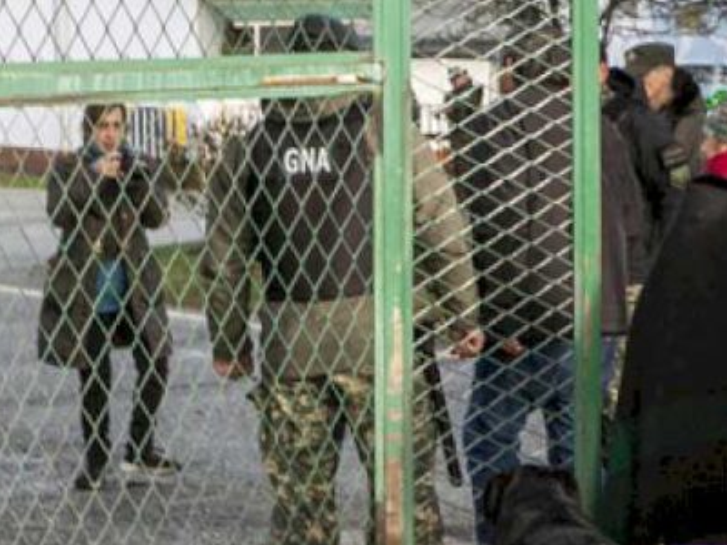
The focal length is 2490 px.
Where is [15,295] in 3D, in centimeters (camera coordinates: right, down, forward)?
(-267, 18, 1952)

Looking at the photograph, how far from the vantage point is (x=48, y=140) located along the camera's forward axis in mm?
8955

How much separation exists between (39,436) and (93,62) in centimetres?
636

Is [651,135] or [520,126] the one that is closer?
[520,126]

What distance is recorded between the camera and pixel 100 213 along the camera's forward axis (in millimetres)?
10558

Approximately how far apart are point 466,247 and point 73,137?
354cm

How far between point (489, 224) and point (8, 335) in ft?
33.7

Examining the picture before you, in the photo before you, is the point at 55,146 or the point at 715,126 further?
the point at 55,146

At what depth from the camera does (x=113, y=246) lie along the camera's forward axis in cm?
1053

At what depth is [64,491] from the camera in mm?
10556

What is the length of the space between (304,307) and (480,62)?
0.97 meters

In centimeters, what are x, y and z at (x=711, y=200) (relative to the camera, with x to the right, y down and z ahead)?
(92, -19, 652)

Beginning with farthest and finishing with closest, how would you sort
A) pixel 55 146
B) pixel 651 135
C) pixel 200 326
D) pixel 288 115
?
pixel 200 326
pixel 651 135
pixel 55 146
pixel 288 115

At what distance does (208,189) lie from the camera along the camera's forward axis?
678 centimetres

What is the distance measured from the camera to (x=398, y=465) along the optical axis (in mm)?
6422

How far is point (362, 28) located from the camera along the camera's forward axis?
707 centimetres

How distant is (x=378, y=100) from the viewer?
625cm

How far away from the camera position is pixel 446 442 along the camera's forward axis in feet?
25.6

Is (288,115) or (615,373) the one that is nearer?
(288,115)

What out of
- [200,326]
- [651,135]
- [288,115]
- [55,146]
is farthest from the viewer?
[200,326]

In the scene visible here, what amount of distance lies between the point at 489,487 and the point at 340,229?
773 millimetres

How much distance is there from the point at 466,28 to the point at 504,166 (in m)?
0.47

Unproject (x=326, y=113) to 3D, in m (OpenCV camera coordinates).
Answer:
(-0.09, -0.41, 6.42)
